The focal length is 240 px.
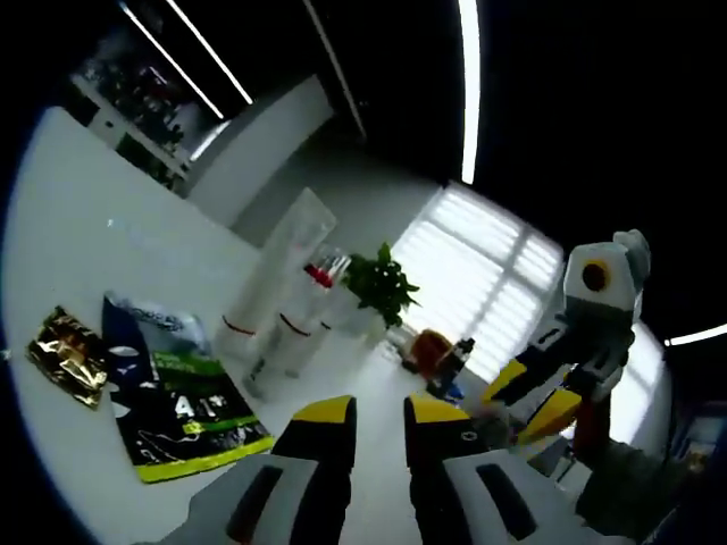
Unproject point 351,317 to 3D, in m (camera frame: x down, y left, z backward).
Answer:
(0.118, 0.091, -0.910)

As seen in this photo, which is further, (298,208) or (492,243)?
(492,243)

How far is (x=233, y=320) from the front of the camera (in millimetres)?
208

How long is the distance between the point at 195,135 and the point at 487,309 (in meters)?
5.362

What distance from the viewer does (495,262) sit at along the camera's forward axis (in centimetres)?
231.8

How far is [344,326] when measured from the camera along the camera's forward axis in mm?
905

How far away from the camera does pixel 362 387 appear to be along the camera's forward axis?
0.423 metres

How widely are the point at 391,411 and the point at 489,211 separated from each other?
105.55 inches

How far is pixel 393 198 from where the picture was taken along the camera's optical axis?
2707 millimetres

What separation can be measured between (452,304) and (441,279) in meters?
0.281

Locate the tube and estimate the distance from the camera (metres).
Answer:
[278, 267], 0.224 metres

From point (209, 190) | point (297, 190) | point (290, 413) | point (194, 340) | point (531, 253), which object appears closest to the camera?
point (194, 340)

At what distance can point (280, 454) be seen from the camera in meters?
0.060

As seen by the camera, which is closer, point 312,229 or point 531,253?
point 312,229

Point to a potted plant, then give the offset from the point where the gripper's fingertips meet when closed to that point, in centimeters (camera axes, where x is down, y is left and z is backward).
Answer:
[381, 284], offset (-5.8, -2.6, -84.2)

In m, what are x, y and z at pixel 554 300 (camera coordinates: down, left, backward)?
(0.149, -1.926, -2.058)

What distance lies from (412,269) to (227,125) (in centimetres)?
286.6

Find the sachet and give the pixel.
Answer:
(182, 409)

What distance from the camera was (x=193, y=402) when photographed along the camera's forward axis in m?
0.117

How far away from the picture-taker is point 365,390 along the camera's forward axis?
41.6 centimetres
